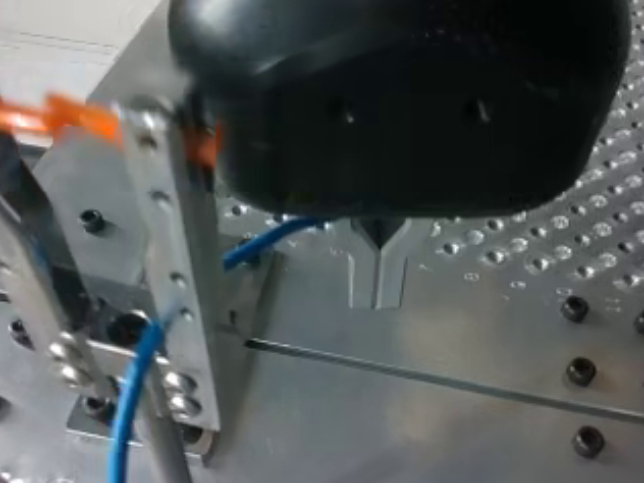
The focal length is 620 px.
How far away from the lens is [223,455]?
0.693ft

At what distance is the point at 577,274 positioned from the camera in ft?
0.908

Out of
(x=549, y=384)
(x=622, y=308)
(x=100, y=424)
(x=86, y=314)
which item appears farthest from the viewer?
(x=622, y=308)

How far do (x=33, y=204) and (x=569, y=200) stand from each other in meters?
0.280

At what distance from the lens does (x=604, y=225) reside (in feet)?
0.982

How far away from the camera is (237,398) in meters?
0.226

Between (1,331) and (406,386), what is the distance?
0.514 ft

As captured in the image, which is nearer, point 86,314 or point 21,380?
point 86,314

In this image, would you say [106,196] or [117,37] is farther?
[117,37]

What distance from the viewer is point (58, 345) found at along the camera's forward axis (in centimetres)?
9.6

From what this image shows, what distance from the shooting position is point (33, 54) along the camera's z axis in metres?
1.618

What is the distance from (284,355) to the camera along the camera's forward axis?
239 mm

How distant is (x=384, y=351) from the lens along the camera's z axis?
0.243m

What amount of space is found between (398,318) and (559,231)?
0.097 m

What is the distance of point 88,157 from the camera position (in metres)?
0.310

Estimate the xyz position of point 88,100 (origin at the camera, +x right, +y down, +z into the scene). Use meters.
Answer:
(-0.127, -0.076, 0.341)

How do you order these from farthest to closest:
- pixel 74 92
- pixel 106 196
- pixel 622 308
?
pixel 74 92 → pixel 106 196 → pixel 622 308

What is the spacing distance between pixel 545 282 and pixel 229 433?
0.150 meters

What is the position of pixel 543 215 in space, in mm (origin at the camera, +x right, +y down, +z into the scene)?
(107, -13, 301)

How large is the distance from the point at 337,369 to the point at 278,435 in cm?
3.4

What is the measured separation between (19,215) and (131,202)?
0.717 feet

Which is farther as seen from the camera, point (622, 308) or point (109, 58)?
point (109, 58)

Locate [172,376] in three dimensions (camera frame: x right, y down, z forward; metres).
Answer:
(-0.023, 0.021, 0.095)
